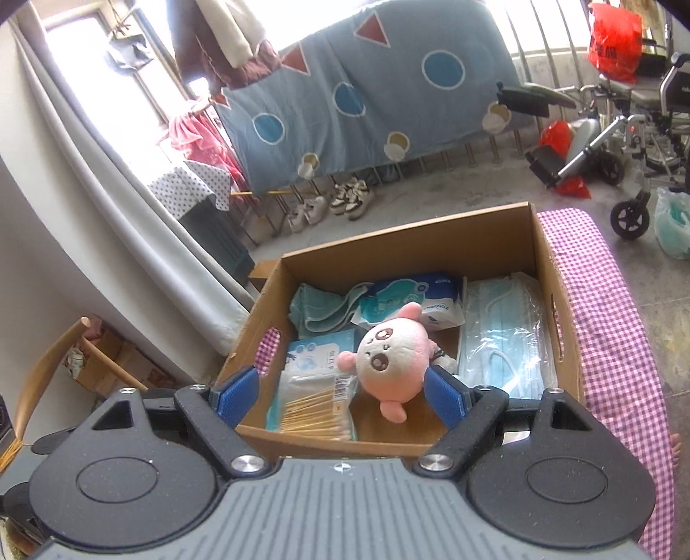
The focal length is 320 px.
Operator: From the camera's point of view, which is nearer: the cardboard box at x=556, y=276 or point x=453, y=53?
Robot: The cardboard box at x=556, y=276.
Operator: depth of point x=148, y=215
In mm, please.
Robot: 1063 mm.
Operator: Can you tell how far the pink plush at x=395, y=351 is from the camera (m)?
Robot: 0.317 m.
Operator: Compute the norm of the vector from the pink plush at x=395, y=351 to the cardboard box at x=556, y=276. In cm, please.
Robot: 17.4 cm.
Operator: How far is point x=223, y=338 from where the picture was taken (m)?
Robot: 1.260 m.
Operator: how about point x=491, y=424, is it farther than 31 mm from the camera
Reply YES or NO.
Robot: YES.
